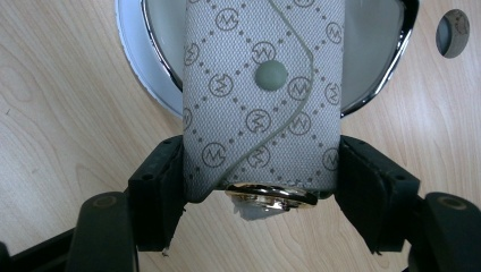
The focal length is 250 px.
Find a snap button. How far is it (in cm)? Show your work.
Pixel: (270, 75)
Opposite edges: (257, 82), (285, 68)
Size in the image = √((285 − 257)² + (82 − 68)²) = 31 px
Actual size ≈ 1.0 cm
Distance from the camera = focal length × actual size ÷ size in the image = 250 × 1.0 ÷ 31 = 8.1 cm
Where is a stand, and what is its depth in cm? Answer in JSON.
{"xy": [148, 73], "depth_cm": 16.9}
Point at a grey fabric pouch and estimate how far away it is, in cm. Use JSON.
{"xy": [261, 102], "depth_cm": 8.2}
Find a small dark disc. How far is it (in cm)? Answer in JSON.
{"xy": [452, 33], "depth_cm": 27.1}
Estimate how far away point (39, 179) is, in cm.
17.3
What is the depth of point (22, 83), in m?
0.16
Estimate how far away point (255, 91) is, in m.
0.08
